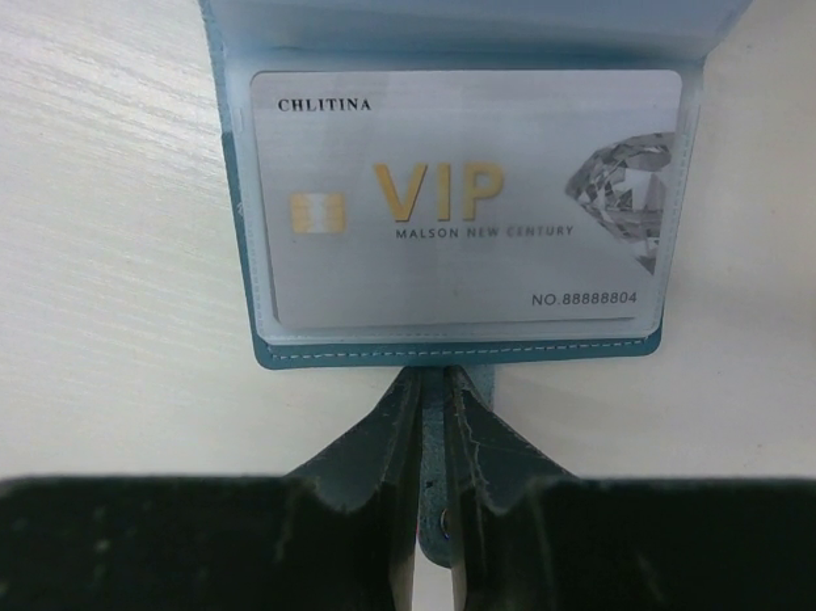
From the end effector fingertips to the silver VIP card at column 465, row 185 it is 5.4 centimeters.
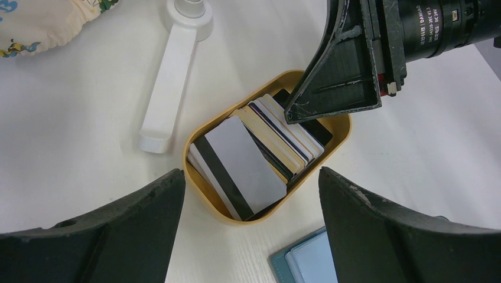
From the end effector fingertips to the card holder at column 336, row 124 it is 17.8 centimeters.
